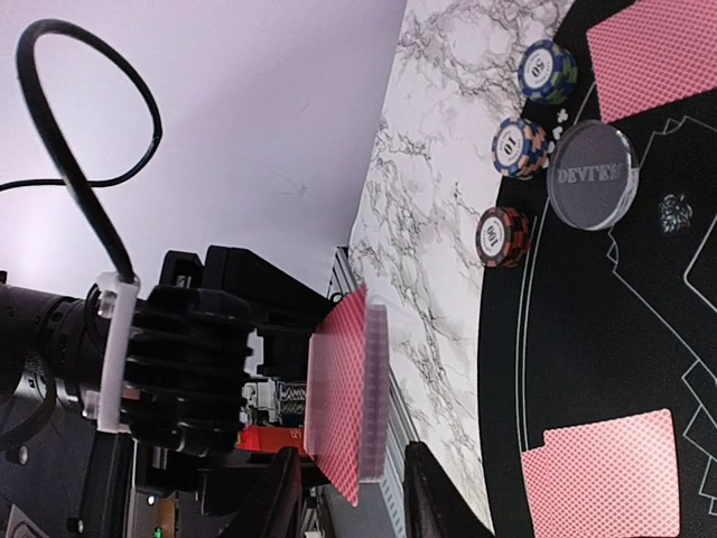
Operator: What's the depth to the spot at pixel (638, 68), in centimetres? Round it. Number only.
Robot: 14
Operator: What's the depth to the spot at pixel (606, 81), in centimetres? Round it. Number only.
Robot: 16
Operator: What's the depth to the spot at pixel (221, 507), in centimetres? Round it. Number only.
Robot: 12
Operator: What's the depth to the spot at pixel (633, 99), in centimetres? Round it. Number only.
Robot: 15
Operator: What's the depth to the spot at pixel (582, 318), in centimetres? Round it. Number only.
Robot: 18
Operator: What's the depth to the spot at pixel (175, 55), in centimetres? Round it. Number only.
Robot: 46
